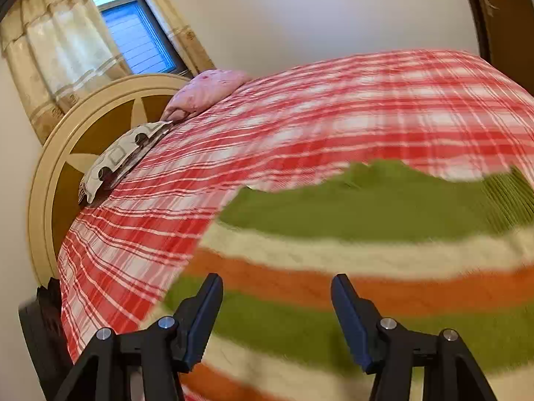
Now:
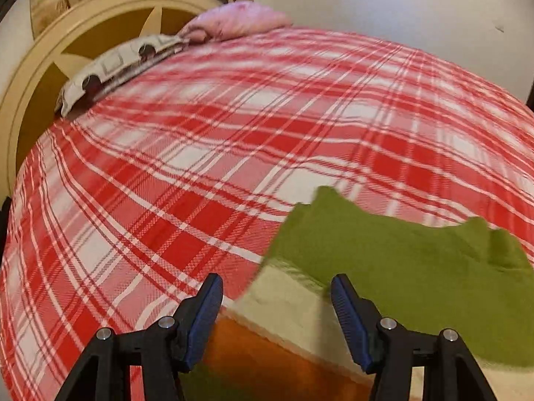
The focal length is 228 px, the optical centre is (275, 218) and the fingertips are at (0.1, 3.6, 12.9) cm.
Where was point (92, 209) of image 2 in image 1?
[131, 247]
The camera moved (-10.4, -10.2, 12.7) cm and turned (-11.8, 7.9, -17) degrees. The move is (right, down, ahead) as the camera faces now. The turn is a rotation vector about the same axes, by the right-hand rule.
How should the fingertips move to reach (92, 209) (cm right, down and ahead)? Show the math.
Same point in image 1: (131, 247)
Lens distortion: large, but it has little effect on this depth
Without the rotation = (131, 247) rotated by (11.8, -7.9, 17) degrees = (85, 147)
Shift in y = 147 - 209 = -62 px
Pixels from centre = 147 - 218 = -71 px
Depth = (focal length · move down - pixels from centre · move ahead) / shift = (228 · (-10.2) - (-71) · 12.7) / (-62) = (-2325.6 - (-901.7)) / (-62) = -1423.9 / (-62) = 23.0 cm
Right of the camera ≈ -24.6 cm
Down from the camera ≈ -1.3 cm
From the fingertips = (right, down, depth) - fingertips = (-24.6, -1.3, 23.0) - (0.1, 3.6, 12.9) = (-24.7, -4.9, 10.1) cm
Is that point where the fingertips would close? no
